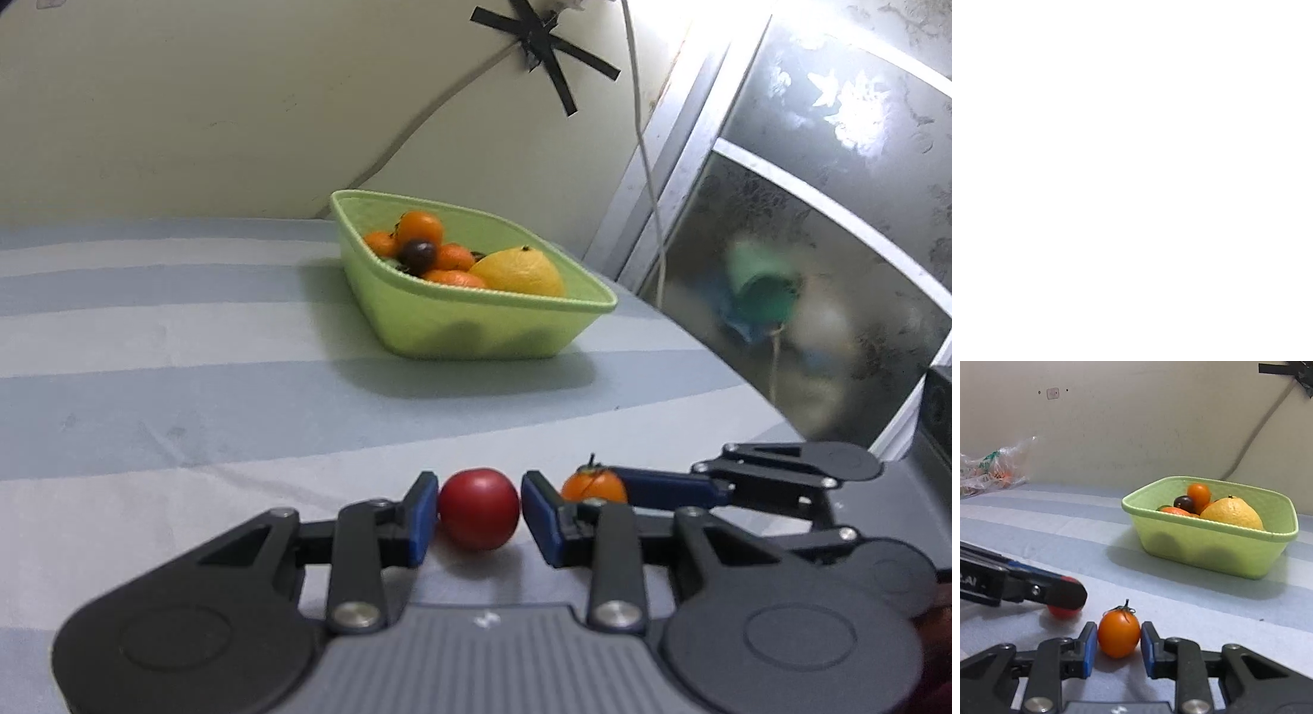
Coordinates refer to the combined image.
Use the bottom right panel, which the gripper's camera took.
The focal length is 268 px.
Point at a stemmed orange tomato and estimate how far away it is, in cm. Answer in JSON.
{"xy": [1119, 635], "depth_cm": 13.6}
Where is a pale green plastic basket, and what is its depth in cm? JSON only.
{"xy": [1213, 550], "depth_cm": 22.4}
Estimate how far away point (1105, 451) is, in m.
0.51
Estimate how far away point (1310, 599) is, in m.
0.19
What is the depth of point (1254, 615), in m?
0.18
